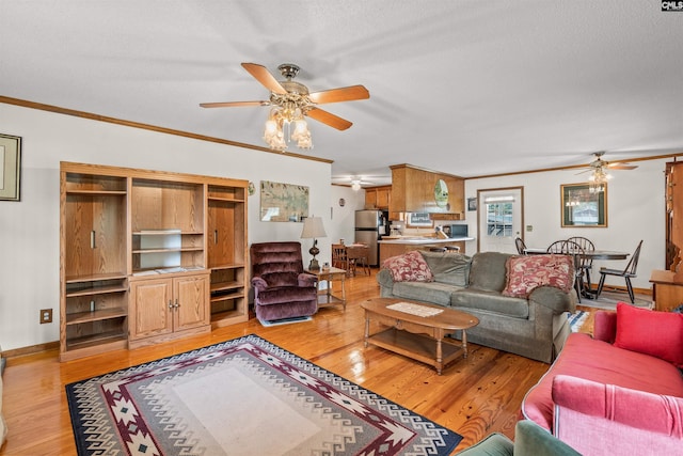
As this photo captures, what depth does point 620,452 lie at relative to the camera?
3.36ft

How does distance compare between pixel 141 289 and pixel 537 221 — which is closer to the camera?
pixel 141 289

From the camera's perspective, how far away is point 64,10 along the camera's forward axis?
167 cm

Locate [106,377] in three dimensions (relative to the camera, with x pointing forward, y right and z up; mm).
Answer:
(2541, -1906, -1210)

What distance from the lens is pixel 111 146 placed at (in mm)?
3420

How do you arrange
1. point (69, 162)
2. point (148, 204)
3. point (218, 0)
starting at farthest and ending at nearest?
point (148, 204) > point (69, 162) > point (218, 0)

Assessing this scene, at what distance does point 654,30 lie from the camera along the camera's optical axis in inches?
72.2

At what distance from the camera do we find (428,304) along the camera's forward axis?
3316 mm

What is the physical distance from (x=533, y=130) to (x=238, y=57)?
11.5ft

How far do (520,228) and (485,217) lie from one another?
84cm

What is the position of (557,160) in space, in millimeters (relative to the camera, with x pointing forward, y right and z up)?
(5637, 3883, 1208)

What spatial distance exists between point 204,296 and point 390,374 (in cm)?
225

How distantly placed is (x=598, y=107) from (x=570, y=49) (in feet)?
4.73

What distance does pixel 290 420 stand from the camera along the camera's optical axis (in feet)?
6.55

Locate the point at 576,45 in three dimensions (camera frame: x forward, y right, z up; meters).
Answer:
(1.99, 1.50, 1.16)

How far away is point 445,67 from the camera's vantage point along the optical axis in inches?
89.7

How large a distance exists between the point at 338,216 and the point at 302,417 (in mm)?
6749

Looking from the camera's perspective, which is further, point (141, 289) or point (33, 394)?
point (141, 289)

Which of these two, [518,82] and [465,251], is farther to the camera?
[465,251]

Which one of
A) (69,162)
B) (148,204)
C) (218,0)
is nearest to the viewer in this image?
(218,0)

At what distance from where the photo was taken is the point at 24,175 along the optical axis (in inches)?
116

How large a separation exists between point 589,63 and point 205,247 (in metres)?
3.92

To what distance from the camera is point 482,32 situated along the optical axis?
1.86 m
